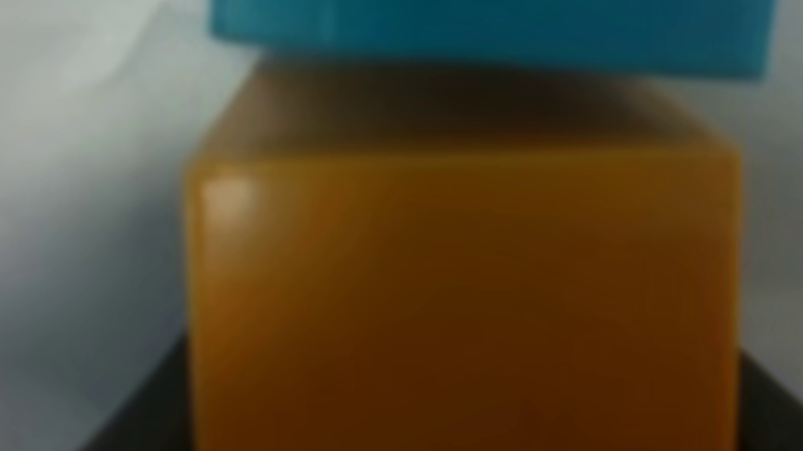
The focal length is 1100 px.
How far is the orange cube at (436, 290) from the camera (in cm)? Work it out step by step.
Actual span ≈ 4.1 cm
Opposite edges: (190, 290), (736, 290)
Span in the image = 736 - 190 = 546 px
Depth = focal length × actual span / span in the image = 1100 × 4.1 / 546 = 8.3 cm
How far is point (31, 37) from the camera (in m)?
0.128
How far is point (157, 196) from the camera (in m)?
0.131
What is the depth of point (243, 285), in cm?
8.3
